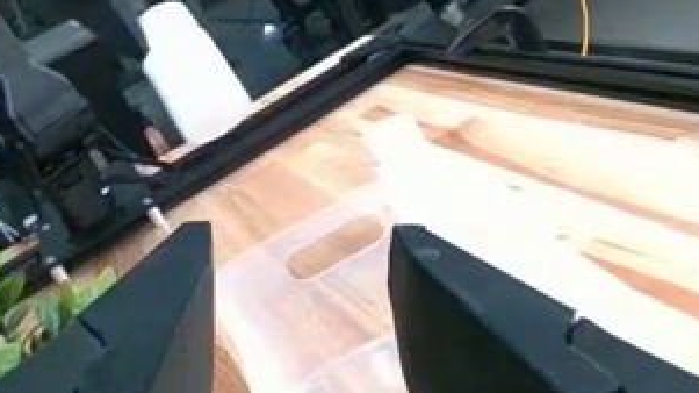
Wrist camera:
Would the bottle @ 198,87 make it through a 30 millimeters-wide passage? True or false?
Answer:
False
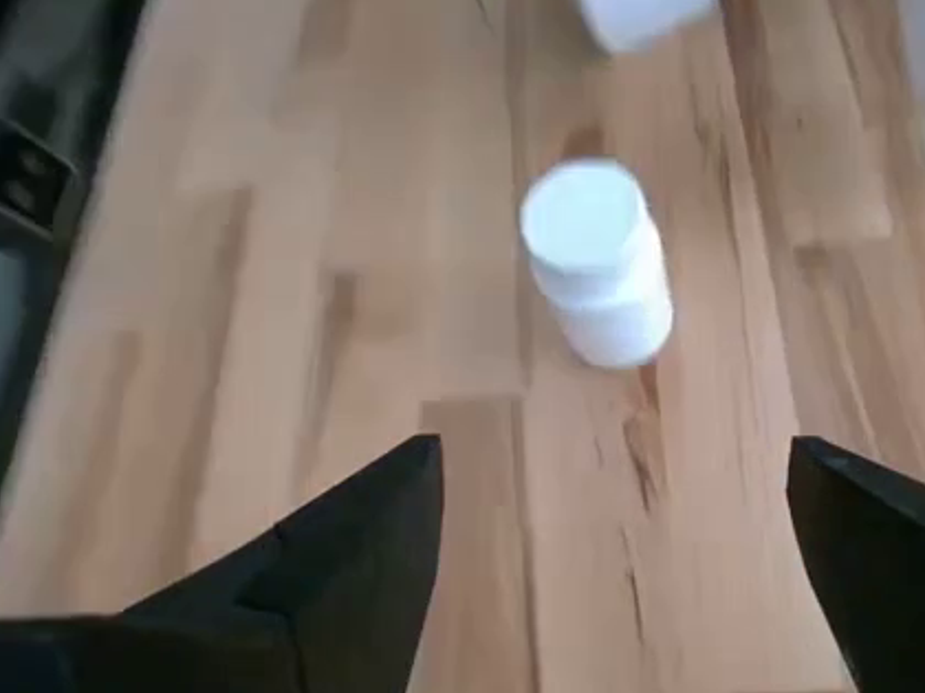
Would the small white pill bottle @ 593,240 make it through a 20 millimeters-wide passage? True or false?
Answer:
False
